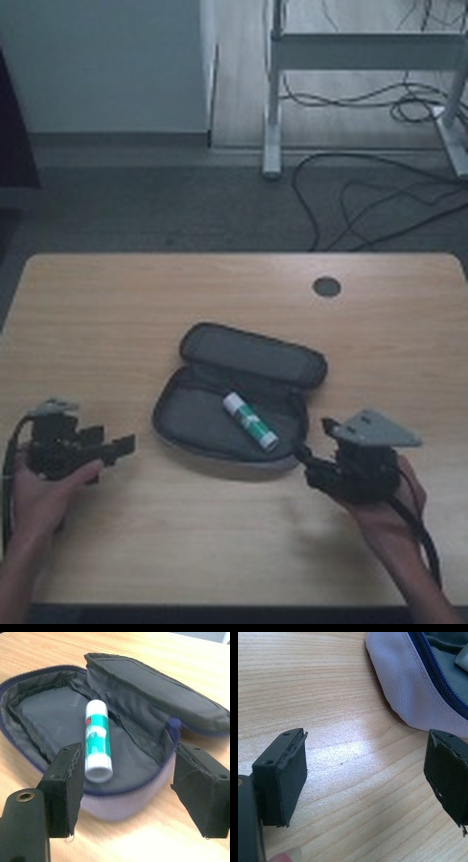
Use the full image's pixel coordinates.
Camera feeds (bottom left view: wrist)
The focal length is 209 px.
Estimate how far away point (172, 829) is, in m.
0.17
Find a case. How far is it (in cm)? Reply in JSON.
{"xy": [38, 722], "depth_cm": 25.3}
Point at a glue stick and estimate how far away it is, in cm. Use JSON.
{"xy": [97, 740], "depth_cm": 20.2}
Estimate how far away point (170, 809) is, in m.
0.18
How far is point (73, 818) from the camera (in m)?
0.08
